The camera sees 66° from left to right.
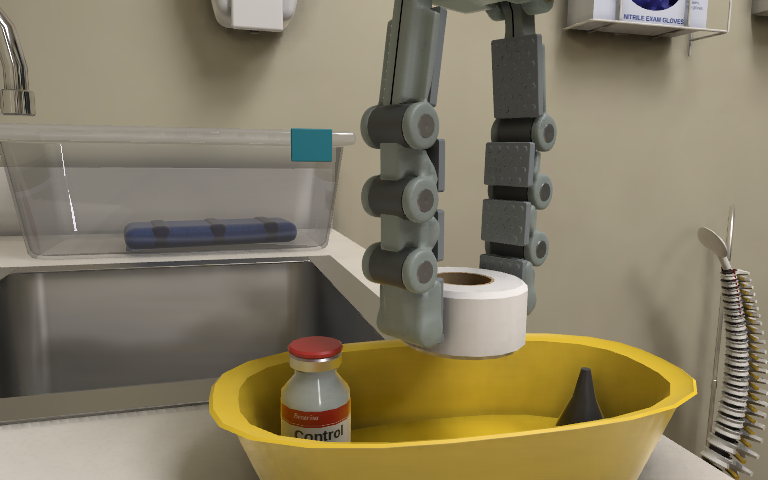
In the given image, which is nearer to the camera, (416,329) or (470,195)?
(416,329)

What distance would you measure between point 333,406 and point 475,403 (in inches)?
3.79

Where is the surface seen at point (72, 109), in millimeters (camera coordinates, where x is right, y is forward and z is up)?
(-465, 880, 195)

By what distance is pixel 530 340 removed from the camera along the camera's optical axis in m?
0.290

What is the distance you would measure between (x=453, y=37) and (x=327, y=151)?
1.451 ft

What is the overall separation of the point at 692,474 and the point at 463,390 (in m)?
0.100

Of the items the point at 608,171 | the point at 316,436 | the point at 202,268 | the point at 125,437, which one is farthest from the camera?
the point at 608,171

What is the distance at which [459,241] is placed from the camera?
1090 mm

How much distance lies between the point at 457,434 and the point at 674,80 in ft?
3.722

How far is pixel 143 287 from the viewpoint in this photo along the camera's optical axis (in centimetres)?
64.5

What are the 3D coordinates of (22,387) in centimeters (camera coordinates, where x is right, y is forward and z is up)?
(-37.7, 61.5, -15.4)

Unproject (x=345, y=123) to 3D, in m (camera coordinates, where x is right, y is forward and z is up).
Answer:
(-0.065, 0.999, 0.198)

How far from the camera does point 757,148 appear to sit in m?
1.257

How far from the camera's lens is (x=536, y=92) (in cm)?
23.5

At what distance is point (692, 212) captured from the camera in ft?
4.044

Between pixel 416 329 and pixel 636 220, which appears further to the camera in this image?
pixel 636 220

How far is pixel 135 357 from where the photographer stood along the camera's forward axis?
653 mm

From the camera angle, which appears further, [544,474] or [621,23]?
[621,23]

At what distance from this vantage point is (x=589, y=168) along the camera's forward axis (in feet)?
3.763

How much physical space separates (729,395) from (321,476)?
118.4cm

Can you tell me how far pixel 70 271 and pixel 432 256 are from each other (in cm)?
54.1

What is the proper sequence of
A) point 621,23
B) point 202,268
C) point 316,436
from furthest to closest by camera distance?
point 621,23
point 202,268
point 316,436

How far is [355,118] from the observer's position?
1.003 meters
